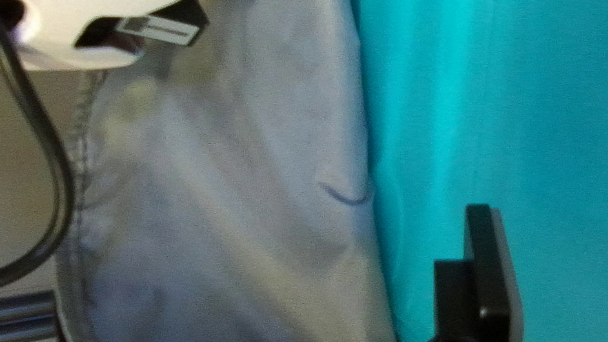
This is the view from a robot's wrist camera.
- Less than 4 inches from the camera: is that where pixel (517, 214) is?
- no
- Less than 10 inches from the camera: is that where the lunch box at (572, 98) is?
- yes
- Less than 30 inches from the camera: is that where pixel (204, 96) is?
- yes
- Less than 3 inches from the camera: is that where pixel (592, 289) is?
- no
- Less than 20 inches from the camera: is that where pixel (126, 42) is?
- yes
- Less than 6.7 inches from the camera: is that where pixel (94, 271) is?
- no
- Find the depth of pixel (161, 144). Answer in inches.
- ~13 inches
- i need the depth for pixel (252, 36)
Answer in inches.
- ~12 inches
